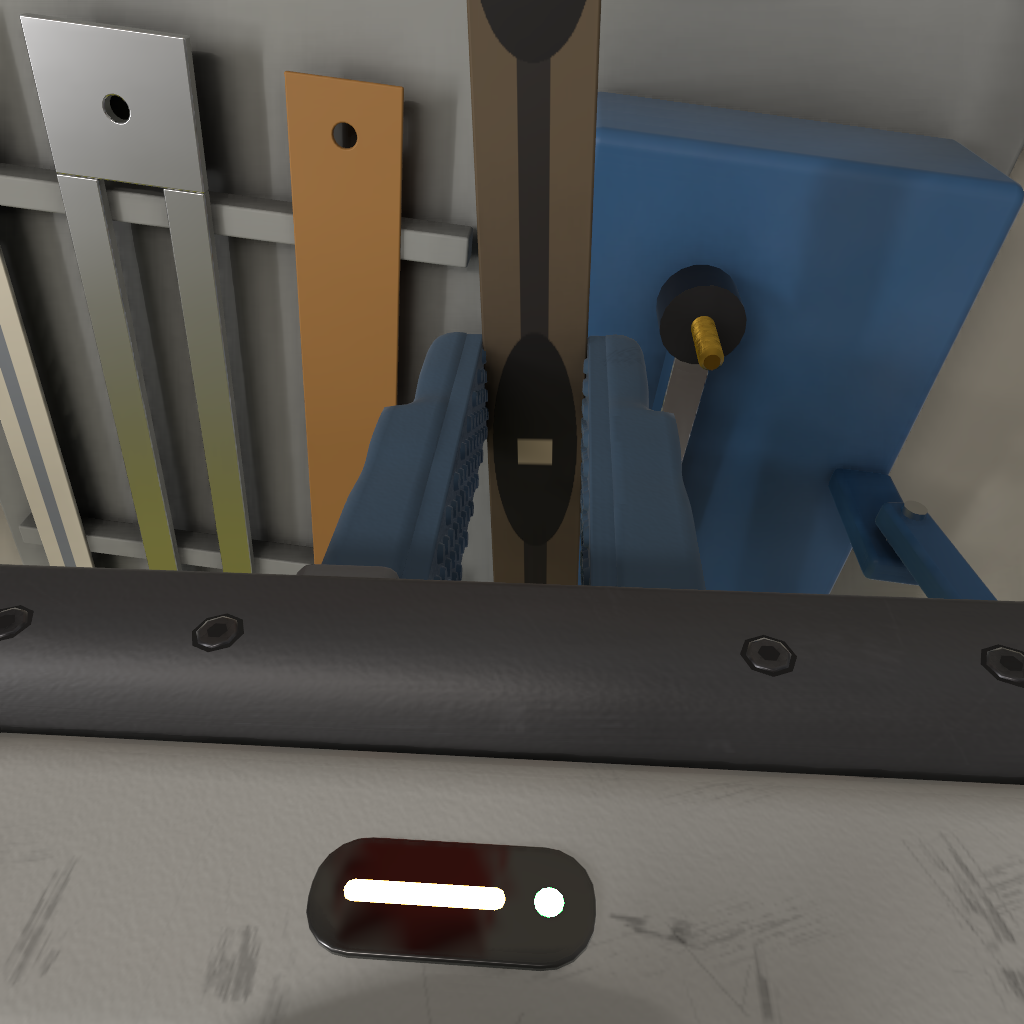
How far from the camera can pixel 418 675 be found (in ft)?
0.23

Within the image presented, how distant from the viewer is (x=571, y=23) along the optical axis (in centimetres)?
11.9

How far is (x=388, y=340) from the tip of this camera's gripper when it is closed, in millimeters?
125

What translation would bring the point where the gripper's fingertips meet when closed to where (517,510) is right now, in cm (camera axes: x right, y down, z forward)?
(-0.4, 2.7, 1.4)

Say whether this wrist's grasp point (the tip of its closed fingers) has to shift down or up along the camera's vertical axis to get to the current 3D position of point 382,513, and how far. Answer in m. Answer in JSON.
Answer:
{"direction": "down", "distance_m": 0.027}

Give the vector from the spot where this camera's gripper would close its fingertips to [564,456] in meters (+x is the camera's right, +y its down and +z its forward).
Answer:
(0.006, 0.015, 0.004)

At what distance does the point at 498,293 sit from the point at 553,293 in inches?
0.40

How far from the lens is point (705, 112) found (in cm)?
22.1

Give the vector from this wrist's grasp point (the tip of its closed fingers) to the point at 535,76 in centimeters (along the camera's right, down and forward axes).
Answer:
(-0.1, -4.1, -3.8)

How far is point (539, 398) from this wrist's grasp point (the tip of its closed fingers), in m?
0.006

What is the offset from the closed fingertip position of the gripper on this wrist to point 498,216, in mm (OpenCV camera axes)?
(-7, -24, -24)

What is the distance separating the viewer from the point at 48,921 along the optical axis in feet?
0.17

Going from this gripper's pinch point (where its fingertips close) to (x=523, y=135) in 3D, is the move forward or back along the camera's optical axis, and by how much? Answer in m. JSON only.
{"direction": "back", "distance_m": 0.033}

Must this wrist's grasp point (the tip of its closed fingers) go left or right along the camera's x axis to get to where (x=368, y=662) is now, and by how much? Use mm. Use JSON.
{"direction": "left", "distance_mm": 18}

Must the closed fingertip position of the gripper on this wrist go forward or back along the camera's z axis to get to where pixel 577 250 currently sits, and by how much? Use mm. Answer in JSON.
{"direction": "back", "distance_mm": 22}

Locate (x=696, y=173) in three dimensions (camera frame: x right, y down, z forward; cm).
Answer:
(4.5, -8.3, 19.7)

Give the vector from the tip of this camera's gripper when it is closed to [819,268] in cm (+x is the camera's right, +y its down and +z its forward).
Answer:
(7.6, -3.7, 4.7)

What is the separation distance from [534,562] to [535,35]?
0.10 metres

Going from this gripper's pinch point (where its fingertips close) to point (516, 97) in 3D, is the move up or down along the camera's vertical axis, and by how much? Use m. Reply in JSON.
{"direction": "up", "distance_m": 0.038}
